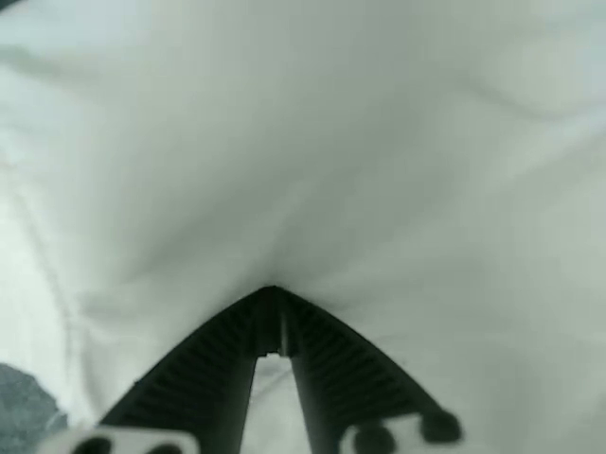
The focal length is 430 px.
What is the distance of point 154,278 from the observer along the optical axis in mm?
140

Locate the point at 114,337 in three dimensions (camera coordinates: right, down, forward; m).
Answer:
(-0.064, 0.037, 0.146)

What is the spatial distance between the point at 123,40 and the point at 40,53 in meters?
0.02

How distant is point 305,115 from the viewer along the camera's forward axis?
11.3cm

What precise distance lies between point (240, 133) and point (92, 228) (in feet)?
0.19

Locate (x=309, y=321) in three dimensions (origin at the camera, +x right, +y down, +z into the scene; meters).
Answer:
(0.002, 0.028, 0.130)

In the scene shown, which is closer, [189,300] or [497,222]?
[497,222]

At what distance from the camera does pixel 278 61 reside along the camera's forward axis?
0.11 metres

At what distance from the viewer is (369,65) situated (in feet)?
0.36

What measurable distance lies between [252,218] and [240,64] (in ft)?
0.14

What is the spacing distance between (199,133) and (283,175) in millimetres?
25

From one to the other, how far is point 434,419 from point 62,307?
120mm

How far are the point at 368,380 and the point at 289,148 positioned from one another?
63 mm

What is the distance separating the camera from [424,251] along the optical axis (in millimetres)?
125

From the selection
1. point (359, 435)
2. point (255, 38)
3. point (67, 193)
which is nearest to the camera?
point (359, 435)

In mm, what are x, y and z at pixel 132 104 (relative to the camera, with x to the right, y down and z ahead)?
(-45, -33, 113)

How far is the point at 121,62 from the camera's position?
11.0 cm

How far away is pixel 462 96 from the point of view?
11.2 cm

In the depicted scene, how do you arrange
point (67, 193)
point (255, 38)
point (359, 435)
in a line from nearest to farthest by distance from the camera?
1. point (359, 435)
2. point (255, 38)
3. point (67, 193)

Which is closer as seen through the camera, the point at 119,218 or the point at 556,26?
the point at 556,26

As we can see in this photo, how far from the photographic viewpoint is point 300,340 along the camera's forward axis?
12.4 centimetres

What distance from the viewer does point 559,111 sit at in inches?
4.40
